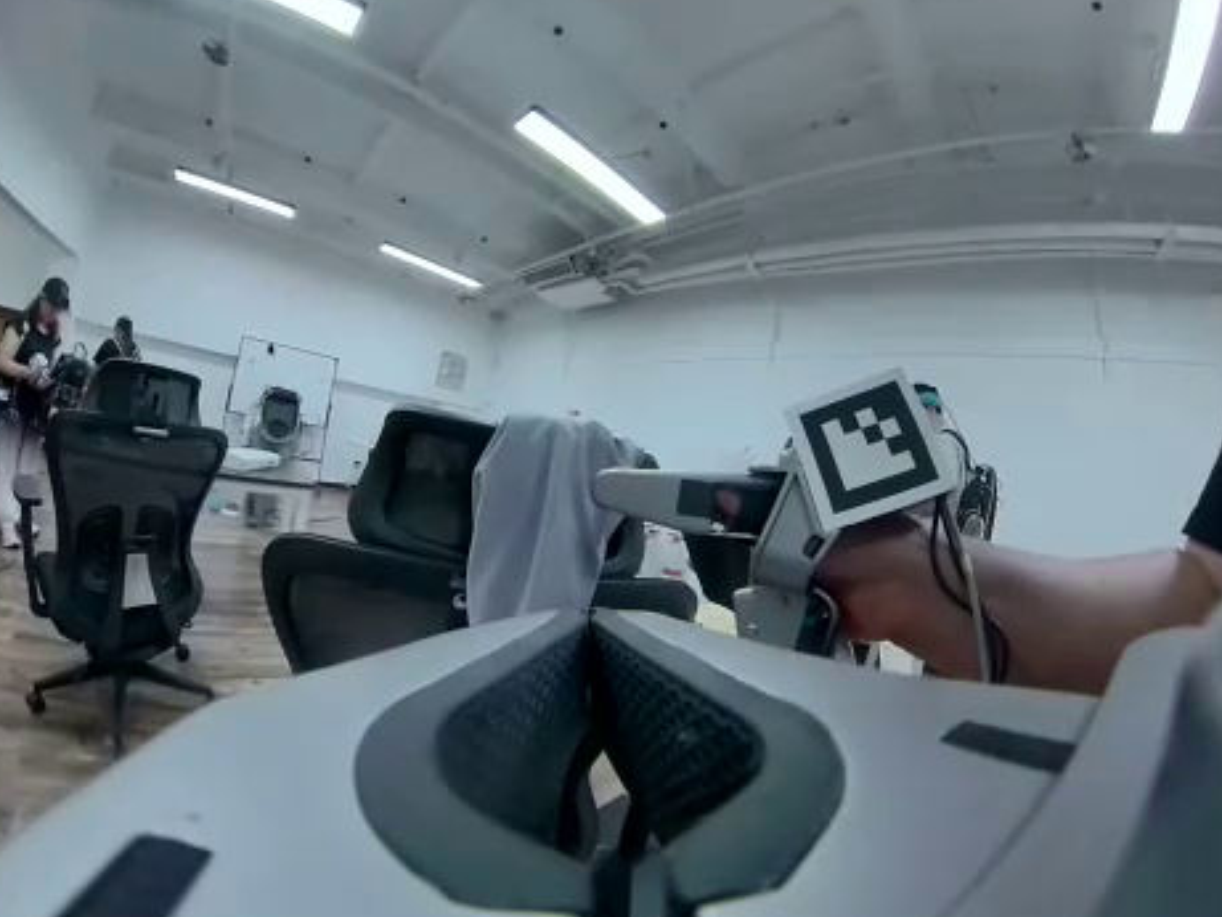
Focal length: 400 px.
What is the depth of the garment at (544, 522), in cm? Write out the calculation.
Actual size ≈ 10.9 cm
Opposite edges: (472, 517), (613, 527)
Apparent size = √((613 − 472)² + (527 − 517)²) = 141 px
Distance from the camera = focal length × actual size ÷ apparent size = 400 × 10.9 ÷ 141 = 30.9 cm
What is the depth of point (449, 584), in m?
0.367
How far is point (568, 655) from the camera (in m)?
0.095
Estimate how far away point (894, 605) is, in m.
0.157
